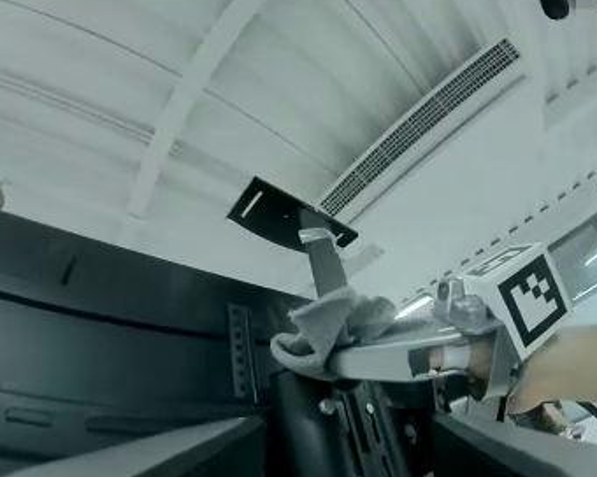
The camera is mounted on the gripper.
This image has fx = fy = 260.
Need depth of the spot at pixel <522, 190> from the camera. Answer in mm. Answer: Its depth is about 2207 millimeters.
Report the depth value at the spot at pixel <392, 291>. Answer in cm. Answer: 334.7 centimeters or so.
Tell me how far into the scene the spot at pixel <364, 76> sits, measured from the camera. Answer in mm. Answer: I'd say 1352 millimeters.
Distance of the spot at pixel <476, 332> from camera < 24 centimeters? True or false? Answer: True
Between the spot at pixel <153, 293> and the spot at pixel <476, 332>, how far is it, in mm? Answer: My estimate is 354 millimeters.
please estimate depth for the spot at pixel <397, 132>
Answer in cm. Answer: Roughly 136.0 centimeters from the viewpoint.
